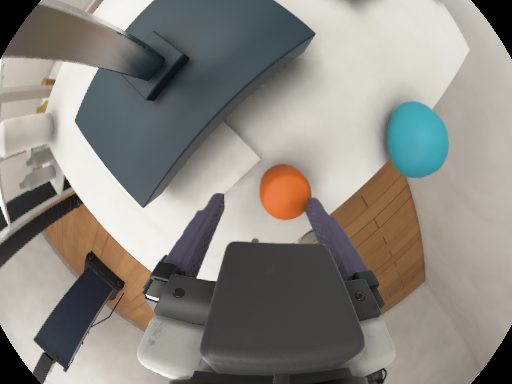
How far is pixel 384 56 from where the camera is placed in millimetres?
139

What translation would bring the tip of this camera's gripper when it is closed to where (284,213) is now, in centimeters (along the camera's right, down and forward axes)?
(1.8, 1.0, -0.1)

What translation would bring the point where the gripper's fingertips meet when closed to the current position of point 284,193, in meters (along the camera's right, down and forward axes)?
(0.017, -0.010, -0.010)

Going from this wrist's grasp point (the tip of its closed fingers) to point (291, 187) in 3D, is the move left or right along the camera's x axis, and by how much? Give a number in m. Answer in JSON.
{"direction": "right", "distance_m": 0.023}

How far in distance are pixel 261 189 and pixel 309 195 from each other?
48 millimetres

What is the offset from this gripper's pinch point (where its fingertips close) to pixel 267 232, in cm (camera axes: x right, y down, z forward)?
(0.6, 4.5, 6.7)

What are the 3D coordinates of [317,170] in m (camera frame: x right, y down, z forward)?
(0.075, -0.026, 0.202)

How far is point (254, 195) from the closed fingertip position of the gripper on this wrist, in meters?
0.05

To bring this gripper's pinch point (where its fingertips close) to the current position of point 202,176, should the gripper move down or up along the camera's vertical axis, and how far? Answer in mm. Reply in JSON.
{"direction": "up", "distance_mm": 30}

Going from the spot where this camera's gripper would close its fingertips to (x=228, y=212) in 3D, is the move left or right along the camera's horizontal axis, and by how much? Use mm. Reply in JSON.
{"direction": "left", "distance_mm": 46}

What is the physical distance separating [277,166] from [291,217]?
5.5 cm

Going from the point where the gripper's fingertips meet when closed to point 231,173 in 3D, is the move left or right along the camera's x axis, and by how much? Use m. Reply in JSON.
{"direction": "left", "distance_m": 0.038}

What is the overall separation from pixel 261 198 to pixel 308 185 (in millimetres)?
48

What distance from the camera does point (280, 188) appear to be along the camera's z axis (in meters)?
0.16

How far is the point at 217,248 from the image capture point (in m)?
0.25

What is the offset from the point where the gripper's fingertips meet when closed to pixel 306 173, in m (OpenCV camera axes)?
(0.052, -0.033, 0.036)

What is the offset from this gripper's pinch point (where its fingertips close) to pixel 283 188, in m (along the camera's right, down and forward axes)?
(0.016, -0.014, -0.010)

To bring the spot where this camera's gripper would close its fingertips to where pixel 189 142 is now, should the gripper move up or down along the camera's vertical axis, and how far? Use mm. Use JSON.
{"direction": "up", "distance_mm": 53}

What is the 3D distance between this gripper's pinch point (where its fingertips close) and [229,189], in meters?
0.06

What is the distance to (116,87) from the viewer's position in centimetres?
11.2
